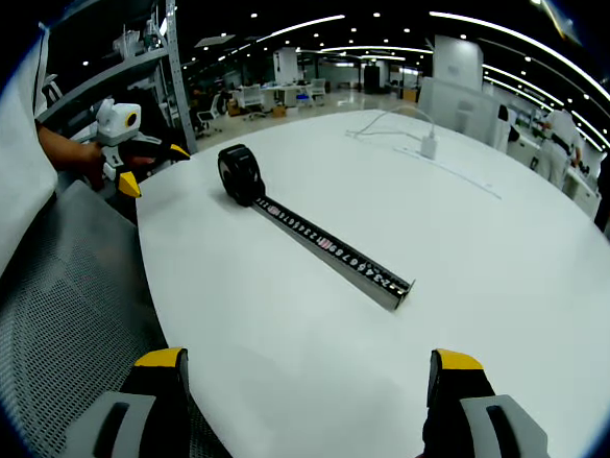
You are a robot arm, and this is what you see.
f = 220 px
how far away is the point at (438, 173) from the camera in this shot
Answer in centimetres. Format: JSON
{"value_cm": 37.3}
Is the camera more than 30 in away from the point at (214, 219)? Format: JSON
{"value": false}
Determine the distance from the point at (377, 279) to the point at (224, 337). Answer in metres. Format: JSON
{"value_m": 0.148}
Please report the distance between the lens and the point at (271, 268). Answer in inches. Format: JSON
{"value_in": 8.8}
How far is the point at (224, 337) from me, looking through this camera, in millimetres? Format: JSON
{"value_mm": 167}
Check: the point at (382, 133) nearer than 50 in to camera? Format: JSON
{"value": true}
